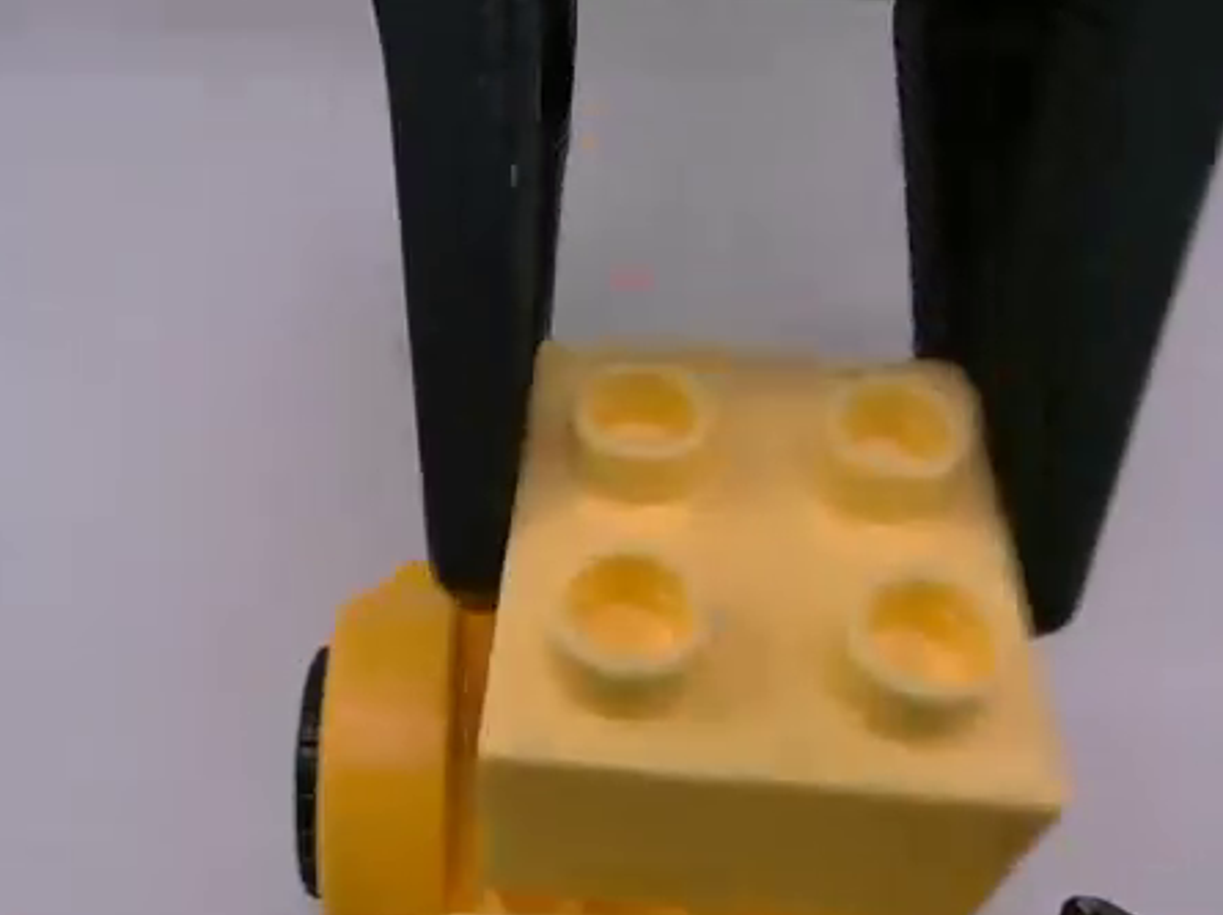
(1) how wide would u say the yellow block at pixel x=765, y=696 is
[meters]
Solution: about 0.033 meters
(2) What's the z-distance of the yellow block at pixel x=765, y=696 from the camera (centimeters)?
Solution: about 6.5 centimeters
